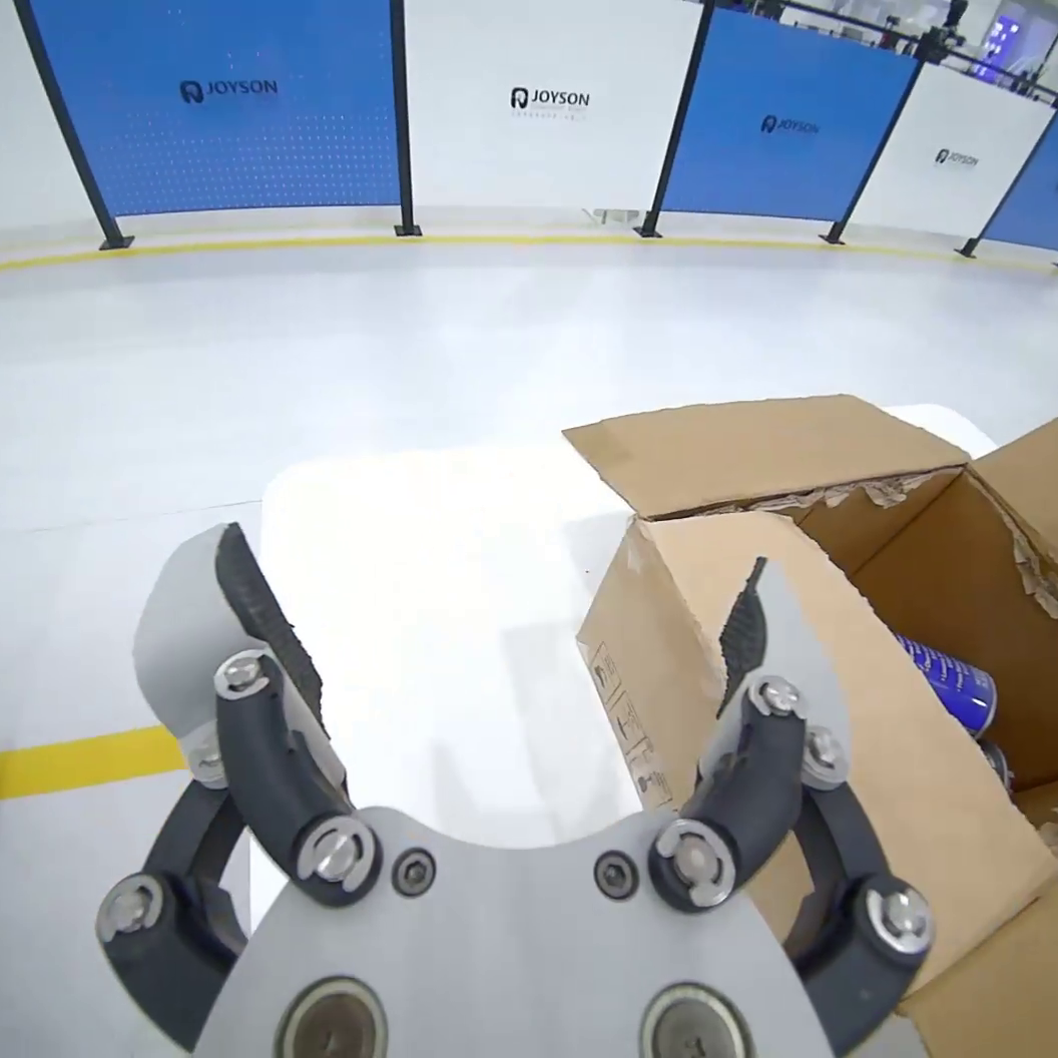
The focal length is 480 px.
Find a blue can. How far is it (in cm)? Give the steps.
Pixel: (967, 692)
Edge pixels: (918, 643), (993, 718)
Span in the image = sqrt((993 - 918)^2 + (718 - 643)^2) = 106 px
Physical span ≈ 7.2 cm
Distance from the camera = focal length * physical span / span in the image = 480 * 7.2 / 106 = 32.6 cm
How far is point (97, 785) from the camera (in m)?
0.856
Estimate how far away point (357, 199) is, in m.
2.331
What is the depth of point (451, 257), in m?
2.365
